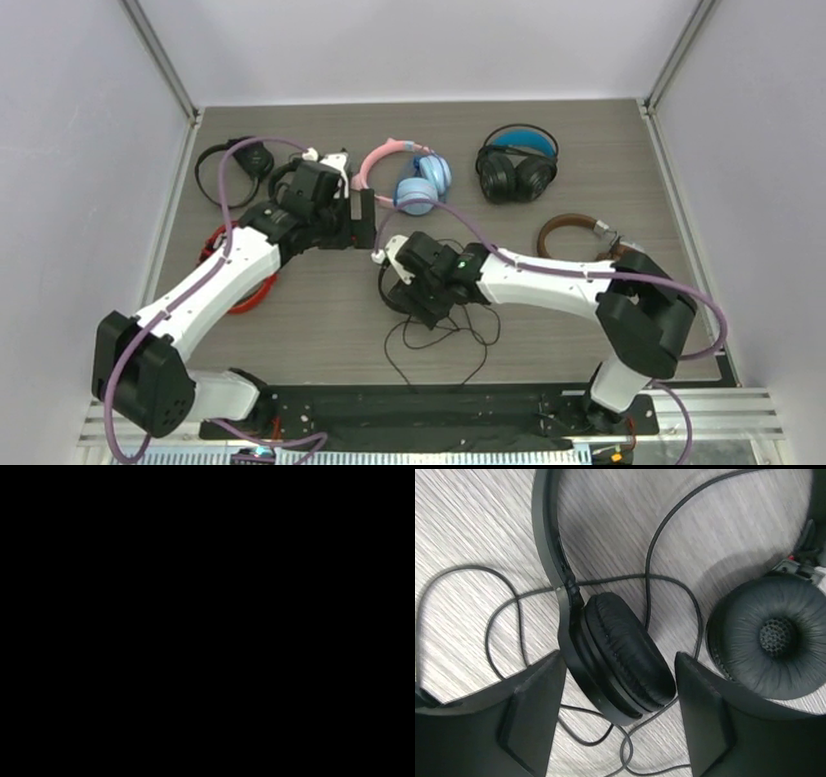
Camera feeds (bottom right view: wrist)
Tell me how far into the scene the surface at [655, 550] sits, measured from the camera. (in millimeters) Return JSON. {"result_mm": 163}
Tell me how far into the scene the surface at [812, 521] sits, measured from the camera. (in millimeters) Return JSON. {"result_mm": 155}
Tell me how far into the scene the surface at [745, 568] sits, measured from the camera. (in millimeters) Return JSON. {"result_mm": 169}
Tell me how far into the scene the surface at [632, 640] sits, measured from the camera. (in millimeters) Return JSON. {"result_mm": 125}
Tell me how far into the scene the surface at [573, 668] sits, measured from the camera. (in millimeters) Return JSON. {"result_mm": 123}
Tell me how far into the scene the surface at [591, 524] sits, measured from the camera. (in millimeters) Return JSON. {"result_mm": 155}
